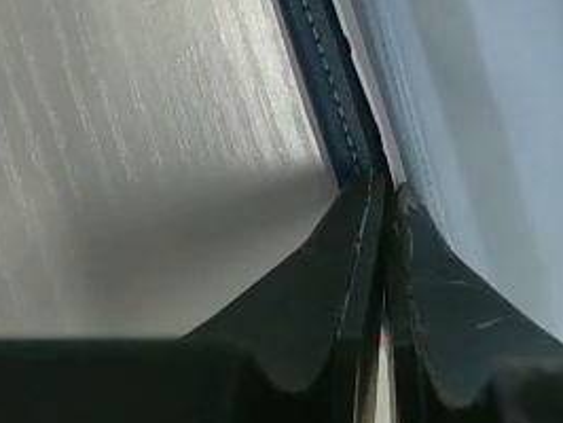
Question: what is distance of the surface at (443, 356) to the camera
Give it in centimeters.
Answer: 7.6 cm

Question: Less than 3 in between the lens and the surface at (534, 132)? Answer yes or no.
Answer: no

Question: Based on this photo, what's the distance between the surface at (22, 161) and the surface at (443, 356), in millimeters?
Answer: 81 mm

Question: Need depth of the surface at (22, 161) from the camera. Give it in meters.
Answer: 0.132 m

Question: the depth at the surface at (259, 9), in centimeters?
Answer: 14.2 cm

